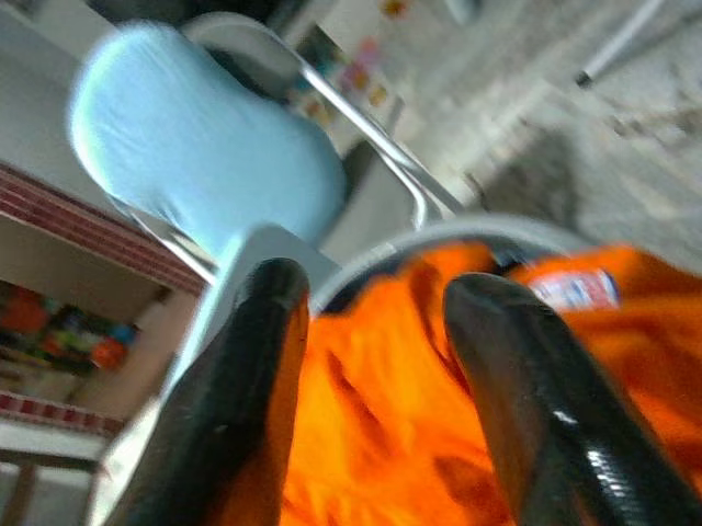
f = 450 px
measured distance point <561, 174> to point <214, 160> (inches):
28.8
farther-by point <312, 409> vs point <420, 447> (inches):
1.6
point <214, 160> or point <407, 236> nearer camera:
point <407, 236>
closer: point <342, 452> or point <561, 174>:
point <342, 452>
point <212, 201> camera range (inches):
29.2
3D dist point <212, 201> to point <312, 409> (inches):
23.4
